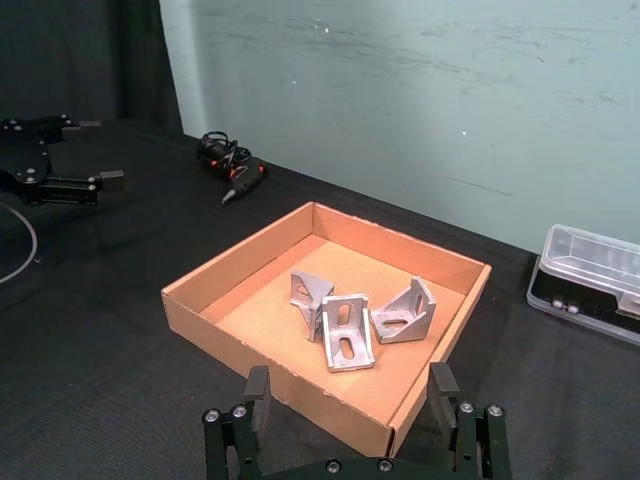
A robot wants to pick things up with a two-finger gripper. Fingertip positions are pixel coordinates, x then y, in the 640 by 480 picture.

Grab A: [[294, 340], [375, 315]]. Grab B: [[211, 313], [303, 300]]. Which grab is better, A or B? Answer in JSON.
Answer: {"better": "A", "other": "finger_hits_object"}

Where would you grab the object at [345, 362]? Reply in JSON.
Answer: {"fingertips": [[303, 359], [337, 289]]}

